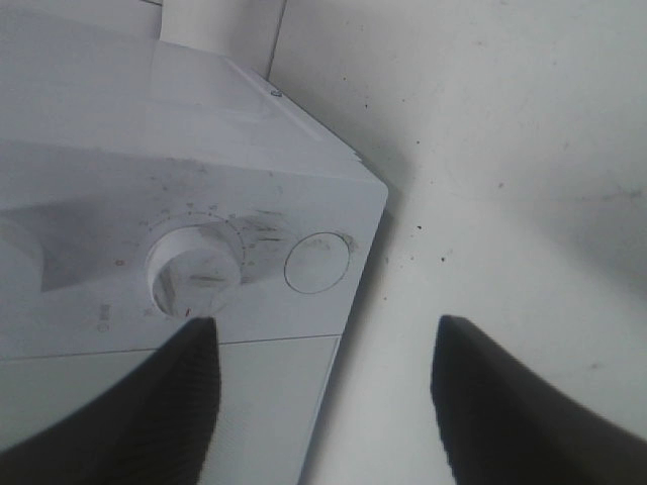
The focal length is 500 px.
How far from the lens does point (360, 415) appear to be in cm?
29.6

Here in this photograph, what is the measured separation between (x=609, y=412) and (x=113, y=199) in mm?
190

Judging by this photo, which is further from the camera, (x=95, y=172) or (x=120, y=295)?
(x=120, y=295)

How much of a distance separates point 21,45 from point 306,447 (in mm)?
287

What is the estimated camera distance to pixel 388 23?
0.966 ft

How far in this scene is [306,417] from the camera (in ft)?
0.98

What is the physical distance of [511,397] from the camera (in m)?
0.08

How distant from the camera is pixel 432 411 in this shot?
242mm

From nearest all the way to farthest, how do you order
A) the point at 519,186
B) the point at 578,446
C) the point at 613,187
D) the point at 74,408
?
the point at 578,446, the point at 613,187, the point at 519,186, the point at 74,408

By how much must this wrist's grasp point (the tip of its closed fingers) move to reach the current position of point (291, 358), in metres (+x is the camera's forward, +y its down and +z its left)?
(0.153, 0.042, 0.017)

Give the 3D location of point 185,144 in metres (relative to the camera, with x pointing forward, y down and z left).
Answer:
(0.214, -0.033, 0.058)

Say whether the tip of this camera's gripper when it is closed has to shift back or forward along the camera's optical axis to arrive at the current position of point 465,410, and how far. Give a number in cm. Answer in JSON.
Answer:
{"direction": "back", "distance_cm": 2.1}

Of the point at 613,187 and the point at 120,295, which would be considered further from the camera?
the point at 120,295

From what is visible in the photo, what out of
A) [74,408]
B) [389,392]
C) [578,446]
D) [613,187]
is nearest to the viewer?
[578,446]

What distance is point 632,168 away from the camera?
6.45 inches

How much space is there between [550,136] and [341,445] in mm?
223

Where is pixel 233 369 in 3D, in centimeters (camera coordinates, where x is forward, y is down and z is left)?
(26.0, 7.5, 4.6)

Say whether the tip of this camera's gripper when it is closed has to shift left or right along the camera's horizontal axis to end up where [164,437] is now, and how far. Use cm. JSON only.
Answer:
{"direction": "left", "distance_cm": 2.6}

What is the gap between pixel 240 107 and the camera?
30.1 cm

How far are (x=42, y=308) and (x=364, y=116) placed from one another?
199mm

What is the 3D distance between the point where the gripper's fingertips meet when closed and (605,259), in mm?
108

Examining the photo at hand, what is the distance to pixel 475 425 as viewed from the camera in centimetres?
9.5

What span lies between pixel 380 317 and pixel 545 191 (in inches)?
4.80

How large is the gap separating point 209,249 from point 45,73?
0.13 m

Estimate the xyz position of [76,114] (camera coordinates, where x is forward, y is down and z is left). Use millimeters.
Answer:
(209, -45, 101)

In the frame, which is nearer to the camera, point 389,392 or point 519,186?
point 519,186

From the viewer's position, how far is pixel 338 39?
34.7 cm
